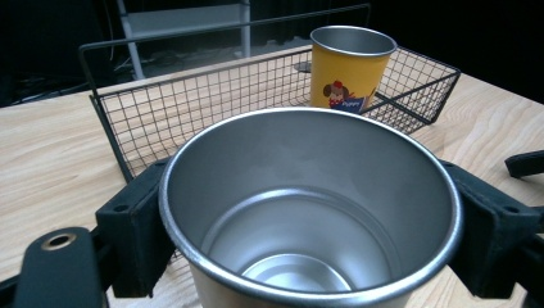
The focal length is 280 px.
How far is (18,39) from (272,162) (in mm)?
1849

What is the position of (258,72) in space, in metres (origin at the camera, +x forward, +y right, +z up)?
(0.469, -0.023, 0.138)

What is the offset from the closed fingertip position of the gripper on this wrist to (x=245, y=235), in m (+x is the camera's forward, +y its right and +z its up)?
(0.006, -0.021, -0.027)

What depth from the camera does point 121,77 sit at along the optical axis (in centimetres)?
171.9

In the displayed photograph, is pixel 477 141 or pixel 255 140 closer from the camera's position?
pixel 255 140

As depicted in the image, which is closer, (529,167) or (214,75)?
(529,167)

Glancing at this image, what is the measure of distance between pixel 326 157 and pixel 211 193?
4.6 centimetres

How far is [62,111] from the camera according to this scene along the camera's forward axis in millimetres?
356

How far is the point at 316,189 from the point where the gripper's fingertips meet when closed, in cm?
1.3

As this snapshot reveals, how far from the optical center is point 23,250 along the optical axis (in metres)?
0.21

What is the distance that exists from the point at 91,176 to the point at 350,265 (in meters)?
0.27

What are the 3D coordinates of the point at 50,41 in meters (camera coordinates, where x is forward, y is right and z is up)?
(1.342, -1.076, 0.547)

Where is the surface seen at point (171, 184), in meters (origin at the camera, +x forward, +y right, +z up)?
(0.074, -0.027, -0.008)

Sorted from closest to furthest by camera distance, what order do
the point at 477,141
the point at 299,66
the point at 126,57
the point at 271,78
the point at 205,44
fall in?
the point at 477,141
the point at 271,78
the point at 299,66
the point at 126,57
the point at 205,44

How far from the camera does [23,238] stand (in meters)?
0.22

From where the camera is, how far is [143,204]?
2.69 inches

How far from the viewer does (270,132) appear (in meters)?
0.10

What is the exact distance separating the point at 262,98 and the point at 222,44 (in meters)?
1.99

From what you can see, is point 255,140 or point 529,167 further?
point 529,167

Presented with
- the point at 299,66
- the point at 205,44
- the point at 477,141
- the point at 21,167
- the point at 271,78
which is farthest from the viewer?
the point at 205,44

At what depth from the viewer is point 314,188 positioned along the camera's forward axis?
0.12m

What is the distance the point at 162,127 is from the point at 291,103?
0.586ft

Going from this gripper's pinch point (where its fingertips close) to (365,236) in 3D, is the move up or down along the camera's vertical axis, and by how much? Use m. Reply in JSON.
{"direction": "down", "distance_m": 0.025}

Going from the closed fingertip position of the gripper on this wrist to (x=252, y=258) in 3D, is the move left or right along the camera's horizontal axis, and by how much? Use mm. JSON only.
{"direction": "left", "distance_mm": 19}

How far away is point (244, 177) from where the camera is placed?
0.11m

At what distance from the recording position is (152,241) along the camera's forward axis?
0.07 metres

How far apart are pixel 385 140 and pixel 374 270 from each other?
0.160ft
